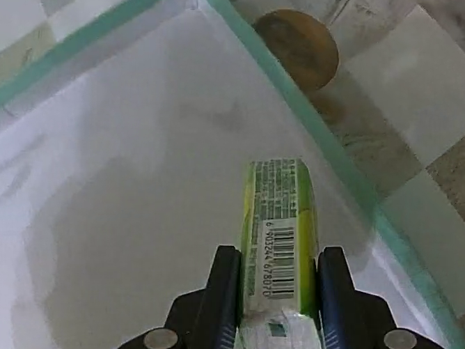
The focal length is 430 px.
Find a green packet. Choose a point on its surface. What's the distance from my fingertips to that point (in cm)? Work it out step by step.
Where the fingertips would meet: at (277, 264), depth ≈ 12.9 cm
Green packet: at (279, 311), depth ≈ 9.9 cm
Ahead = object depth - fingertip depth = 9.9 - 12.9 = -3.0 cm
Right of the fingertips ≈ 0.0 cm
Down from the fingertips ≈ 0.4 cm
Straight-line distance = sqrt(ahead^2 + right^2 + down^2) = sqrt((-3.0)^2 + 0.0^2 + 0.4^2) = 3.0 cm
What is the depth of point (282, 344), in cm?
10.6
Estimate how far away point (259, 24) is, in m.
0.225
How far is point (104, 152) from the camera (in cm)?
20.0
